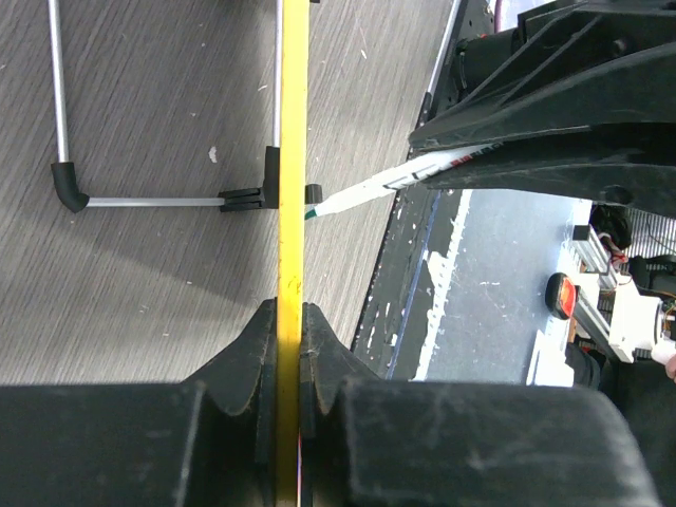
foreground pick, the spot at pixel (373,342) vs the spot at pixel (542,377): spot at pixel (373,342)
depth at the spot at pixel (315,280) (inches): 14.3
depth to the spot at pixel (311,339) (inches): 4.2
depth of the spot at pixel (416,82) (inches): 18.2
